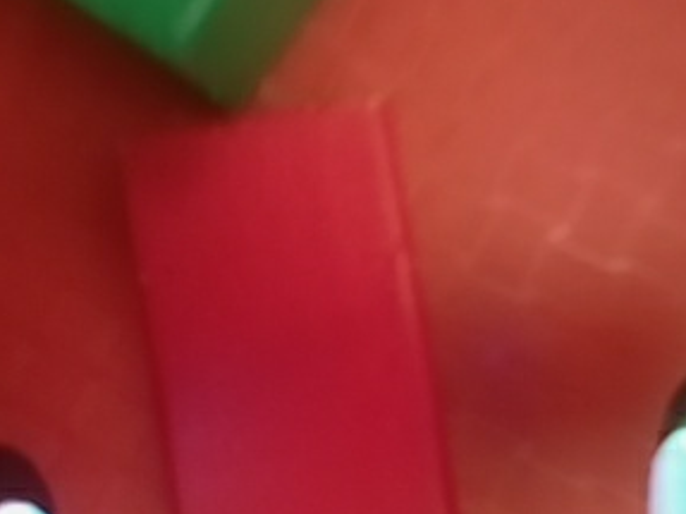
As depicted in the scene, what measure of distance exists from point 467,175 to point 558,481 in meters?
0.038

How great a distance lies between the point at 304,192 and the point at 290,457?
27 mm

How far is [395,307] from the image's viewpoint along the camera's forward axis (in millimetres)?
82

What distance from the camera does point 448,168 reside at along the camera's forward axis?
0.312ft

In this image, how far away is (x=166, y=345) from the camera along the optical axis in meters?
0.081

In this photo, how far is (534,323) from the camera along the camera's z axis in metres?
0.095

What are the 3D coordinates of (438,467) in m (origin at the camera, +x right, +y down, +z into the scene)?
(0.010, 0.022, 0.082)

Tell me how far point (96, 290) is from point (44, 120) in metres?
0.021

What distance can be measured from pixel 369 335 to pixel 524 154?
3.2 centimetres

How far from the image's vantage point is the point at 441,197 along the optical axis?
9.5 centimetres

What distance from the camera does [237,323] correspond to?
8.1cm

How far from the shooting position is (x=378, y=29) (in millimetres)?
95

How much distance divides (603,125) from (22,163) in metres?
0.071

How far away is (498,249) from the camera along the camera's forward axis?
95 millimetres

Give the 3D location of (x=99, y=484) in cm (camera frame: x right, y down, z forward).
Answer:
(-2.9, 2.7, 9.4)

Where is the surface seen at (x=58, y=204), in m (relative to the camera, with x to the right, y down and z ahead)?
(-0.034, -0.006, 0.094)

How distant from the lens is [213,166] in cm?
8.1

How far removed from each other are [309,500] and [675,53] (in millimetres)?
69
